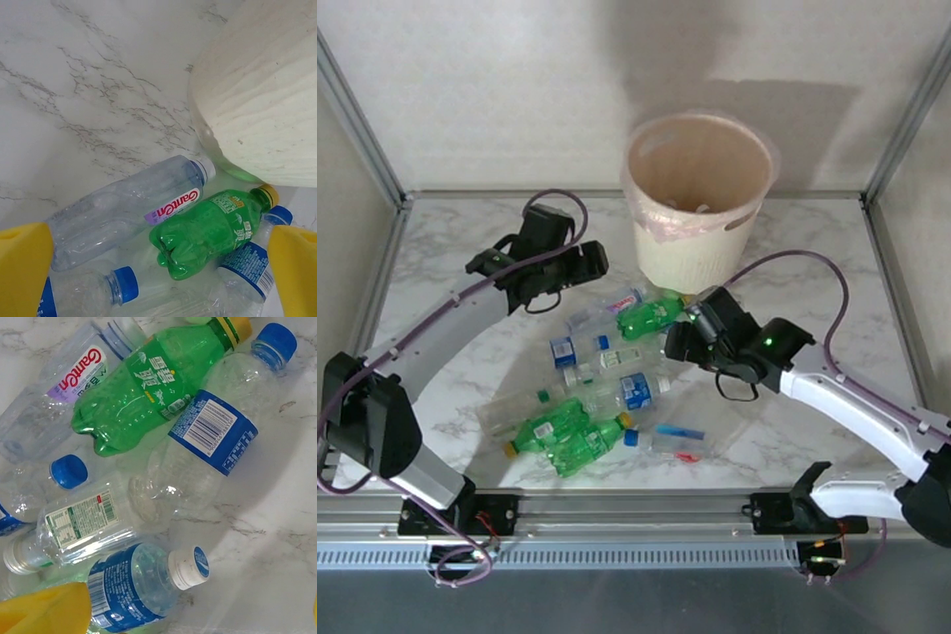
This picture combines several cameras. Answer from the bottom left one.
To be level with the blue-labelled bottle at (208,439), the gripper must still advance 122 mm.
